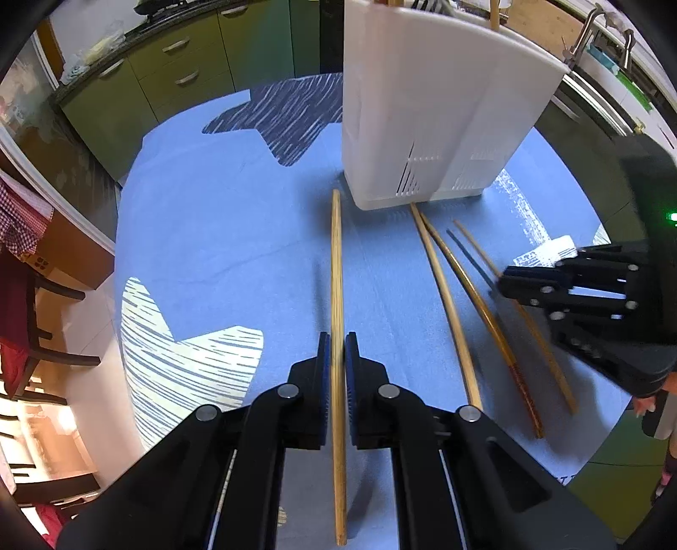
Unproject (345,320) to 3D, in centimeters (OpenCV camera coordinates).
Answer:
(0.6, 3.0, 17.5)

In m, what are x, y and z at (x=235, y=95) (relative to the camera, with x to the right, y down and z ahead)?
(-0.140, -0.253, 0.278)

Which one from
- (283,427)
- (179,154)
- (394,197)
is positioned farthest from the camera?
(179,154)

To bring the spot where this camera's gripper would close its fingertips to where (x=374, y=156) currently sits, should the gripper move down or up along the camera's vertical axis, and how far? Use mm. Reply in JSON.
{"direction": "up", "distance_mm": 108}

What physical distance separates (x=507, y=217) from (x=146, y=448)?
38.5 centimetres

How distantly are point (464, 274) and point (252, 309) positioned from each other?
16.1 cm

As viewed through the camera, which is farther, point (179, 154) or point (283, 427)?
point (179, 154)

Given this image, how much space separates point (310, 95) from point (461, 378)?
0.344 metres

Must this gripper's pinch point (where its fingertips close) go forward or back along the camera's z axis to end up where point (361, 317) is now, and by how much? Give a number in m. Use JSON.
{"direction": "forward", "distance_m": 0.045}

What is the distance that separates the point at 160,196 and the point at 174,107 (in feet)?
4.299

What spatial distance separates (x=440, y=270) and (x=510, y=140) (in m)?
0.118

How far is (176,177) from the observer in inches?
8.82

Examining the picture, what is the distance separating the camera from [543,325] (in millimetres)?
174

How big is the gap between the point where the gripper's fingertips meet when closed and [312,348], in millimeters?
43

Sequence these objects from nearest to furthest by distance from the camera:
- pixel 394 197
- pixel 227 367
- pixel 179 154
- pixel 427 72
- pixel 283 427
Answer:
pixel 283 427 → pixel 427 72 → pixel 227 367 → pixel 394 197 → pixel 179 154

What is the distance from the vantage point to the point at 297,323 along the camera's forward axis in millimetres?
174

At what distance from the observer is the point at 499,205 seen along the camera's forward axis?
21.7 centimetres

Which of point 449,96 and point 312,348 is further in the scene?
point 312,348

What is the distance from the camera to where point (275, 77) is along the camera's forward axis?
1.220m

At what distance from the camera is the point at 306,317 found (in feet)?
0.575

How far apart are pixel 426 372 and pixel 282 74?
1742mm

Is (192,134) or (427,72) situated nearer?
(427,72)

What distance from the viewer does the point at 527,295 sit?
0.470 ft

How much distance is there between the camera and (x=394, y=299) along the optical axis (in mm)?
181

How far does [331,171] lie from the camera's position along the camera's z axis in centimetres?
22.2

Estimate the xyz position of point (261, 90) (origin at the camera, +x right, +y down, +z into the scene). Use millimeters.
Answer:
(-102, -256, 280)

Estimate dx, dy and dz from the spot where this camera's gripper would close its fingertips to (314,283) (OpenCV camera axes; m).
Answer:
(-0.016, -0.030, 0.054)
